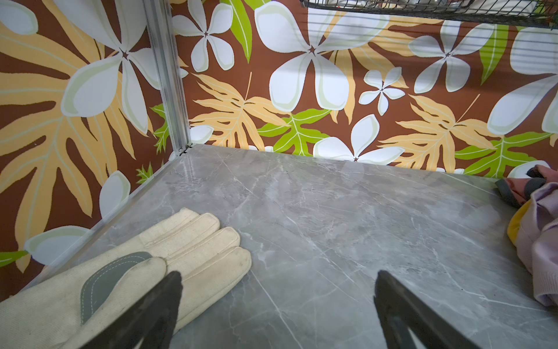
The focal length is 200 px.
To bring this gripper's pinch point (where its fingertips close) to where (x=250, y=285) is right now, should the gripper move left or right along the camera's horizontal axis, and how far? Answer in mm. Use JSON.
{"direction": "left", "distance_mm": 31}

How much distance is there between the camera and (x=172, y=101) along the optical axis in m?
0.48

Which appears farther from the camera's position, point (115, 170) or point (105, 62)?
point (115, 170)

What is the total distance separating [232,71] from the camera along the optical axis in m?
0.46

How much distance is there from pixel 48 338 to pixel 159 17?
0.48 m

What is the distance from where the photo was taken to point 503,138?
1.521ft

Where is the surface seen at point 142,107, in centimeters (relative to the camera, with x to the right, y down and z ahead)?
(-28.3, -12.8, 40.9)

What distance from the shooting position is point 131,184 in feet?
1.31

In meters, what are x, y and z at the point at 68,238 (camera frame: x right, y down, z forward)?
(-0.314, 0.092, 0.292)

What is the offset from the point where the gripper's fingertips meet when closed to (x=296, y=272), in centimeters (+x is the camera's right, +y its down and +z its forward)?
(2.3, 6.6, 15.0)

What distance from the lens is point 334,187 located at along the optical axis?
0.40m

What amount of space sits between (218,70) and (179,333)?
0.46 meters

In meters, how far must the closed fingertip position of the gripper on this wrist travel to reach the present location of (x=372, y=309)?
0.18

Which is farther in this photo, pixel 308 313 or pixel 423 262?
pixel 423 262

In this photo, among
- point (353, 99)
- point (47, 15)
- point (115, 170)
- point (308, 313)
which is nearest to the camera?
point (308, 313)

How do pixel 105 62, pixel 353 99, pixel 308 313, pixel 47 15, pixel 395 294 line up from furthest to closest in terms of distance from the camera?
pixel 353 99, pixel 105 62, pixel 47 15, pixel 308 313, pixel 395 294

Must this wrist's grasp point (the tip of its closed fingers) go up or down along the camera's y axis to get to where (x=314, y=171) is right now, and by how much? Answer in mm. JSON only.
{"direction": "up", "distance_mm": 53}

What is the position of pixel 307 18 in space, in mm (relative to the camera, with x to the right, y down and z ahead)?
(60, -289, 393)

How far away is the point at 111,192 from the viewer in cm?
35.6

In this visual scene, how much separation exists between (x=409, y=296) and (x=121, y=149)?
460 mm

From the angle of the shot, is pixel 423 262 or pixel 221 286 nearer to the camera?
pixel 221 286

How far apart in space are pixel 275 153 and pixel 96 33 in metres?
0.37

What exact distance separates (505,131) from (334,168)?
408mm

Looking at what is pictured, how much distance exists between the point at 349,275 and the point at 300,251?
0.219 ft

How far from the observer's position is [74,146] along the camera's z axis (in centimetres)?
28.5

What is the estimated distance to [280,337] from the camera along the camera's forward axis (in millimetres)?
190

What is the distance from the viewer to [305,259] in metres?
0.26
